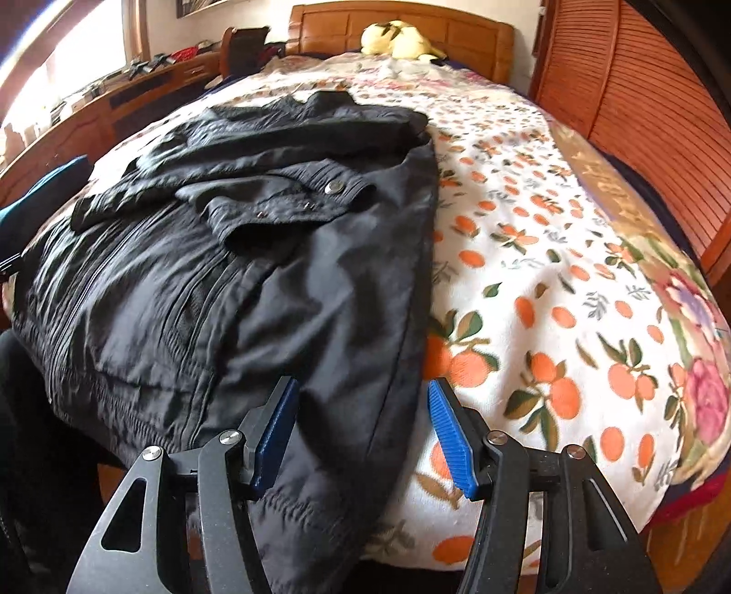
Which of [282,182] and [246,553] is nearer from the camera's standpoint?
[246,553]

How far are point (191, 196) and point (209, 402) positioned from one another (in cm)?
17.7

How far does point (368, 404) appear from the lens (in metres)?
0.117

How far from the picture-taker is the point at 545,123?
468 millimetres

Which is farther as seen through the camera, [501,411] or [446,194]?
[446,194]

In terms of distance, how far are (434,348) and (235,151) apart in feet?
0.851

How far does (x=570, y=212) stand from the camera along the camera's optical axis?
0.268m

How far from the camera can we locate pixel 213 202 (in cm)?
19.0

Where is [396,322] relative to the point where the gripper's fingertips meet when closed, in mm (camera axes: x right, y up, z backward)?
(15, 34, -13)

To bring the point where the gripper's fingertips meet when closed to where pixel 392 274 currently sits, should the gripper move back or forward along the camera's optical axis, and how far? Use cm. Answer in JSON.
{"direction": "forward", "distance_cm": 3.2}

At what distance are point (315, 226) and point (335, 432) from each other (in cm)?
13.4

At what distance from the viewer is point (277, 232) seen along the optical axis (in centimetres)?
18.4

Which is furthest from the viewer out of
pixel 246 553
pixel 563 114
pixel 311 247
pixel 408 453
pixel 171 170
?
pixel 563 114

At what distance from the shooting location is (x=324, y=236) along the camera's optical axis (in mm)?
179

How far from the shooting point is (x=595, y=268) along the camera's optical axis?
0.657 ft

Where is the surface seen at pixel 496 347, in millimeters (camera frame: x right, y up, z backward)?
(71, -16, -145)

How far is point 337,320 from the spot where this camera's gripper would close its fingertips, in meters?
0.039

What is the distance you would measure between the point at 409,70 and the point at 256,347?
4.837 feet

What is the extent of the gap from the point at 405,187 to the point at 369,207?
4.2 cm

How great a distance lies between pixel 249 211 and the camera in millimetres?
185

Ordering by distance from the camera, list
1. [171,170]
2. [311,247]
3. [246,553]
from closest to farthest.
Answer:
[246,553], [311,247], [171,170]

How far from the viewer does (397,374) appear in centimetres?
12.7

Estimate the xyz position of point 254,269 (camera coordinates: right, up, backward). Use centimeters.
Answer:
(-6.3, 2.7, -15.8)

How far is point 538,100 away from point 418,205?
1435 mm

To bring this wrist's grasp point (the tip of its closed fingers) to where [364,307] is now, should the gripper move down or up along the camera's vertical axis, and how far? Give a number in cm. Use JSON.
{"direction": "up", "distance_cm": 4.1}

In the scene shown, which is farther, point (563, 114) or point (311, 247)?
point (563, 114)

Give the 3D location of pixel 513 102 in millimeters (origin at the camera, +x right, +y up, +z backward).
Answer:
(446, 643, -603)
